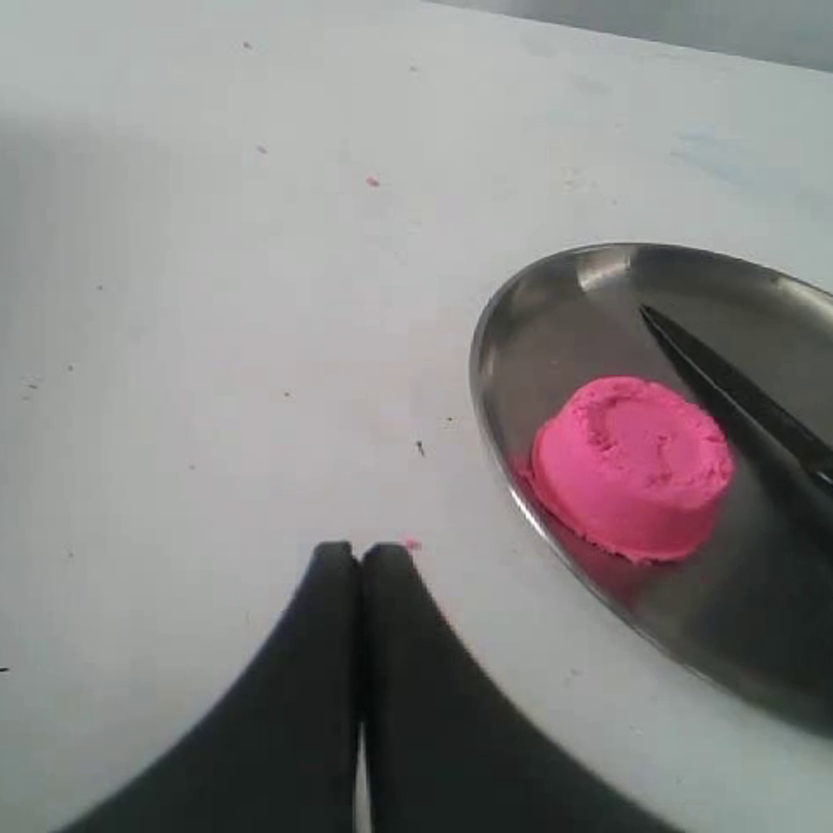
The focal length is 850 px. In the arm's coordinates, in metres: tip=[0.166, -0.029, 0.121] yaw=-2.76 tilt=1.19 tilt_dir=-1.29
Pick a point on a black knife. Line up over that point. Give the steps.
Black knife: pixel (743, 391)
Where the gripper would land: below the image
Offset right in the image ≈ 0.213 m
Offset up in the image ≈ 0.219 m
Image right, in the arm's axes = (cos(yaw), sin(yaw)) = (cos(-2.76), sin(-2.76)) = (-0.928, -0.372)
Image up, in the arm's axes = (-sin(yaw), cos(yaw)) = (0.372, -0.928)
Move = offset right * image right + offset up * image up = 0.213 * (-0.928, -0.372) + 0.219 * (0.372, -0.928) = (-0.116, -0.282) m
New position = tip + move = (0.166, -0.029) + (-0.116, -0.282) = (0.050, -0.311) m
Distance to move = sqrt((-0.116)^2 + (-0.282)^2) = 0.305 m
Lined up to begin with (within 0.02 m)? 0.305 >= 0.02, so no
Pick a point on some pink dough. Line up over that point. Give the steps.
Pink dough: pixel (630, 465)
Where the gripper would land: below the image
Offset right in the image ≈ 0.124 m
Offset up in the image ≈ 0.134 m
Image right, in the arm's axes = (cos(yaw), sin(yaw)) = (cos(-2.76), sin(-2.76)) = (-0.928, -0.372)
Image up, in the arm's axes = (-sin(yaw), cos(yaw)) = (0.372, -0.928)
Move = offset right * image right + offset up * image up = 0.124 * (-0.928, -0.372) + 0.134 * (0.372, -0.928) = (-0.065, -0.170) m
New position = tip + move = (0.166, -0.029) + (-0.065, -0.170) = (0.101, -0.199) m
Distance to move = sqrt((-0.065)^2 + (-0.170)^2) = 0.182 m
Lined up to begin with (within 0.02 m)? 0.182 >= 0.02, so no
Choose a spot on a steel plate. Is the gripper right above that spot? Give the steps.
Steel plate: pixel (526, 313)
Where the gripper would land: below the image
Offset right in the image ≈ 0.112 m
Offset up in the image ≈ 0.246 m
Image right, in the arm's axes = (cos(yaw), sin(yaw)) = (cos(-2.76), sin(-2.76)) = (-0.928, -0.372)
Image up, in the arm's axes = (-sin(yaw), cos(yaw)) = (0.372, -0.928)
Move = offset right * image right + offset up * image up = 0.112 * (-0.928, -0.372) + 0.246 * (0.372, -0.928) = (-0.012, -0.270) m
New position = tip + move = (0.166, -0.029) + (-0.012, -0.270) = (0.154, -0.299) m
Distance to move = sqrt((-0.012)^2 + (-0.270)^2) = 0.270 m
Lined up (within 0.02 m)? 0.270 >= 0.02, so no
